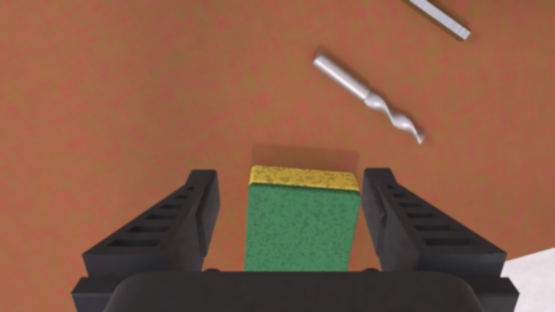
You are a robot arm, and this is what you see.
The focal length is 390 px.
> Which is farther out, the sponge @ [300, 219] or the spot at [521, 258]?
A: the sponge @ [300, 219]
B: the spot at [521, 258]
B
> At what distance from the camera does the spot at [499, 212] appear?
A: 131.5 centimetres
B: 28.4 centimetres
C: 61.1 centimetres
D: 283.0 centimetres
B
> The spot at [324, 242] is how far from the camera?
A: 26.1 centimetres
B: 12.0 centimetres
A
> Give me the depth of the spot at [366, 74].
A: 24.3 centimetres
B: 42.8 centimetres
A
